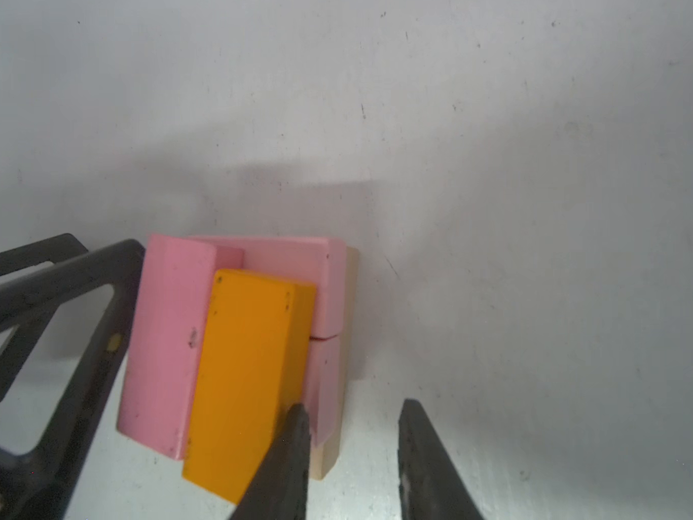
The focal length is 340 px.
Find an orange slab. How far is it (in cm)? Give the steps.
Position in the image: (249, 374)
Edge pixels: (197, 379), (300, 396)
Apparent size = √((300 − 197)² + (396 − 379)²) = 104 px
Real size ≈ 3.0 cm
Distance from the camera = focal length × real size / apparent size = 340 × 3.0 / 104 = 9.8 cm
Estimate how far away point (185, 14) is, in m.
0.174
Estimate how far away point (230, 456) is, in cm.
9.2
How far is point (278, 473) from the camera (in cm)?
6.9
